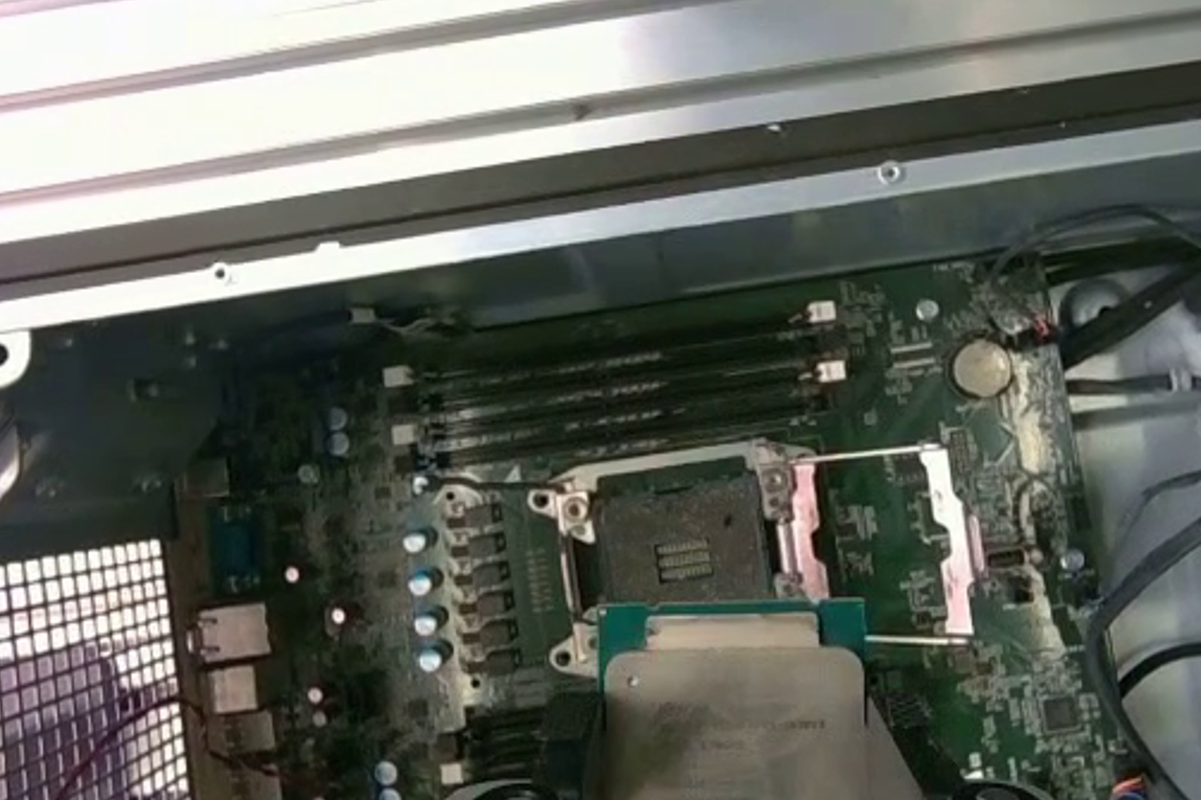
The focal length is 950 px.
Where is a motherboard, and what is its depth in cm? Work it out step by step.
Location: (447, 488)
Edge pixels: (212, 605), (1092, 537)
Apparent span = sqrt((1092 - 212)^2 + (605 - 537)^2) = 883 px
Physical span ≈ 30.1 cm
Depth = focal length * physical span / apparent span = 950 * 30.1 / 883 = 32.4 cm
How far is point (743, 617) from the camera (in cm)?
16.7
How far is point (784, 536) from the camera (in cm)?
32.6
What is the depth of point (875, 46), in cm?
36.9
